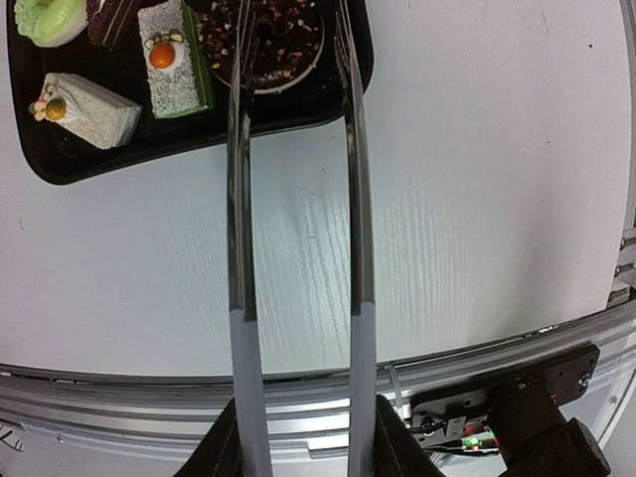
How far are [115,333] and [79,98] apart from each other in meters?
0.196

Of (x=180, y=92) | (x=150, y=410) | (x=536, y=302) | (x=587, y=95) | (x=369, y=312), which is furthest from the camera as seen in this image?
(x=150, y=410)

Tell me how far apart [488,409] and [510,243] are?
0.487 feet

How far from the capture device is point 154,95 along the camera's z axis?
0.159m

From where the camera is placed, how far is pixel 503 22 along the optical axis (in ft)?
0.551

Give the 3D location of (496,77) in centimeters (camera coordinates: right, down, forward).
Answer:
(12.0, -10.5, 18.2)

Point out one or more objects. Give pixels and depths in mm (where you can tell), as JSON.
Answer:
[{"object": "green donut", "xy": [45, 15]}, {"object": "white wedge cake", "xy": [84, 109], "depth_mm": 160}, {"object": "metal rail", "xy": [298, 397], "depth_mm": 266}, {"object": "chocolate donut", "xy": [288, 35], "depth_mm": 147}, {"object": "green-sided square cake", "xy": [169, 60], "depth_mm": 144}]

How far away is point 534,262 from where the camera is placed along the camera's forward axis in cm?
22.7

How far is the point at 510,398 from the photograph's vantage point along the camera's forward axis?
22.7 centimetres

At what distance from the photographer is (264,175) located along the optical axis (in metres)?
0.209

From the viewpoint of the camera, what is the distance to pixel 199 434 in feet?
0.931

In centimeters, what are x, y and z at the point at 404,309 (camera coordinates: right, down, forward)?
(6.9, 5.2, 24.2)

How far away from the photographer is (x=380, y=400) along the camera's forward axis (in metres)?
0.086

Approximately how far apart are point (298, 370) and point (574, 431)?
0.219 metres

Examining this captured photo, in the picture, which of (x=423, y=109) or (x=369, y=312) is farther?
(x=423, y=109)

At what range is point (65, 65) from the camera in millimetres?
179

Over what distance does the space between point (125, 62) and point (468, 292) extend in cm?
29.2

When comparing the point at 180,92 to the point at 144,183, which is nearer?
the point at 180,92
